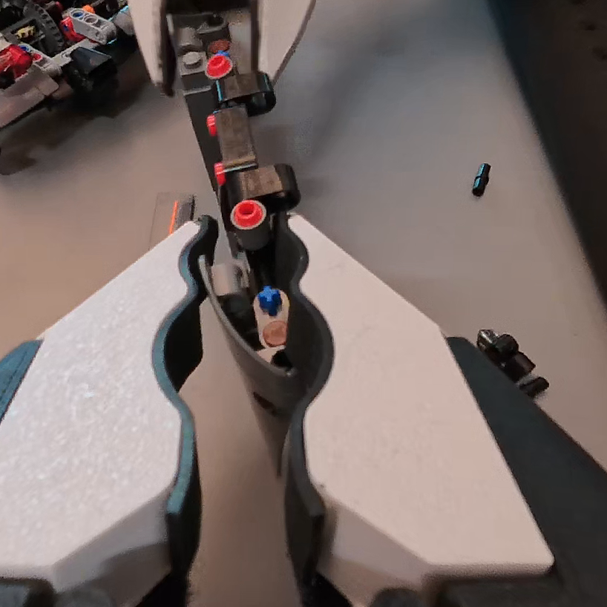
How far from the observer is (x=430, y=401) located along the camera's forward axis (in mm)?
85

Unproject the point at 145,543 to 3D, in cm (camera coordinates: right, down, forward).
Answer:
(-1.9, 2.8, 6.8)

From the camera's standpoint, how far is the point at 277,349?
0.12 m

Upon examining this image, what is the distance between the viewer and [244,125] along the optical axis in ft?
0.45

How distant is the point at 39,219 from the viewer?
24.6 centimetres

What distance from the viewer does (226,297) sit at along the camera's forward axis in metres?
0.12

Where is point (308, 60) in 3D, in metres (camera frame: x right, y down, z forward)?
(0.001, -0.128, 0.310)

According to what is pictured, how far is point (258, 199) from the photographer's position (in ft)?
0.41

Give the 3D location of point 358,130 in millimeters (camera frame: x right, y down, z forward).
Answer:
(24, -82, 285)

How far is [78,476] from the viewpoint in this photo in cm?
7.1

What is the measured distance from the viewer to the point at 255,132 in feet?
0.92

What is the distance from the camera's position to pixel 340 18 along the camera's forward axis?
0.33 meters
